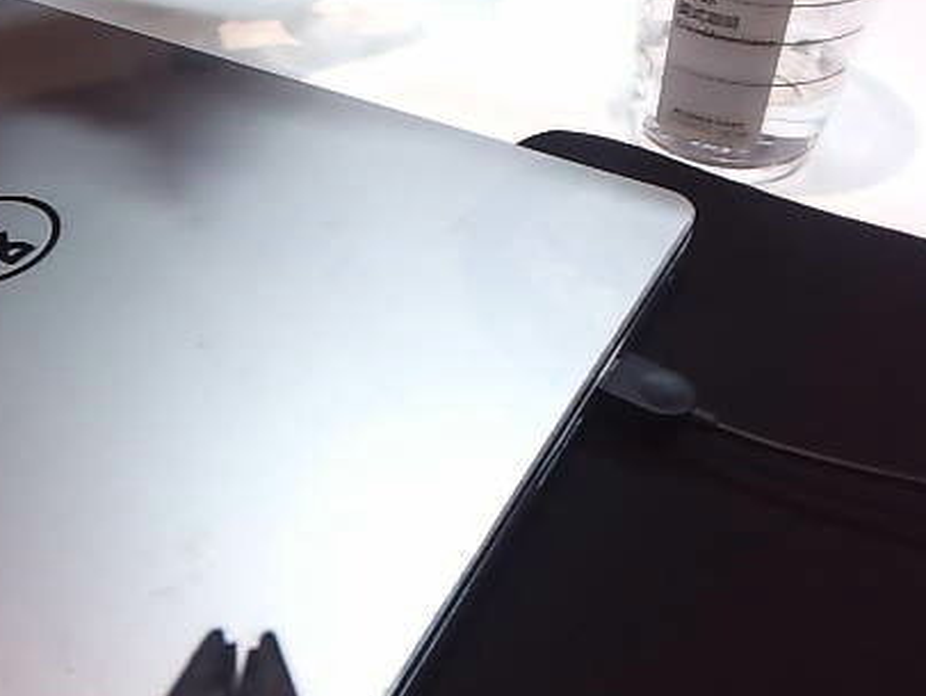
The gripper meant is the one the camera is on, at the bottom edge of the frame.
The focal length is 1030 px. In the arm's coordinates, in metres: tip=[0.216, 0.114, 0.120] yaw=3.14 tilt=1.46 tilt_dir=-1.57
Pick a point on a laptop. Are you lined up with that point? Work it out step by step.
Laptop: pixel (115, 345)
Spot straight below the gripper: below the picture
Gap right in the picture ≈ -0.049 m
Gap up in the picture ≈ 0.134 m
Picture right, in the arm's axes = (cos(yaw), sin(yaw)) = (cos(3.14), sin(3.14)) = (-1.000, 0.002)
Picture up, in the arm's axes = (-sin(yaw), cos(yaw)) = (-0.002, -1.000)
Move = gap right × picture right + gap up × picture up = -0.049 × (-1.000, 0.002) + 0.134 × (-0.002, -1.000) = (0.049, -0.134) m
New position = tip + move = (0.216, 0.114) + (0.049, -0.134) = (0.265, -0.020) m
Distance to move = √(0.049² + (-0.134)²) = 0.143 m
Lined up (within 0.02 m)? 0.143 ≥ 0.02, so no
